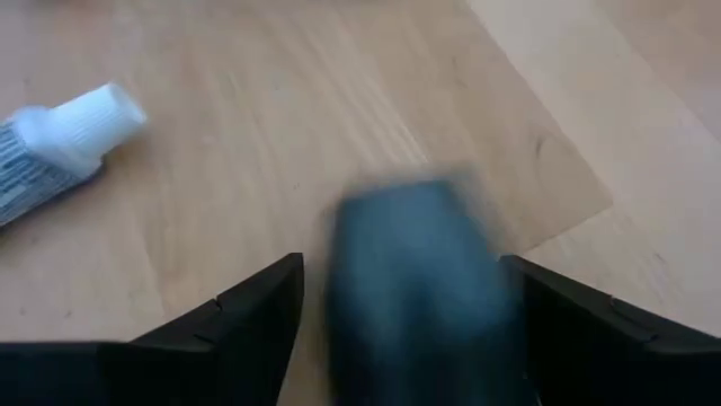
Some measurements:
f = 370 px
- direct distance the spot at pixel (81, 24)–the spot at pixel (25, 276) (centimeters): 9.9
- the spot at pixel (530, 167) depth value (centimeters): 12.4
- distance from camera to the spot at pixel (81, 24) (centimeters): 14.3
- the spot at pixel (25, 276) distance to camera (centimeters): 11.1
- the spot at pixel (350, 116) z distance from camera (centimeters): 13.0
